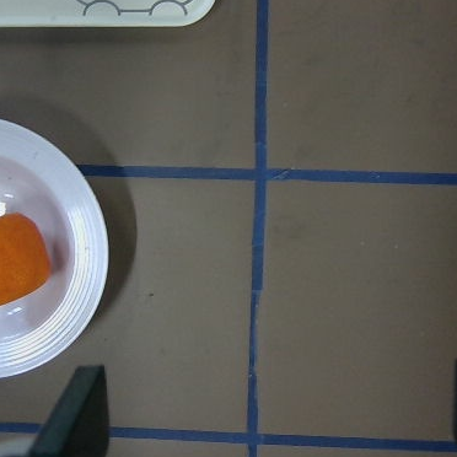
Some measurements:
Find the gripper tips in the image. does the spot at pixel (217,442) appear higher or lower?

lower

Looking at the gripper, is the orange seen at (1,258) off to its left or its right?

left

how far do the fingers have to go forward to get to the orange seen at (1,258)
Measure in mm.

274

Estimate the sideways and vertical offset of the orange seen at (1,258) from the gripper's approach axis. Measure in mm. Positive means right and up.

(-191, -41)

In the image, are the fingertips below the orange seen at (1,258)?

yes

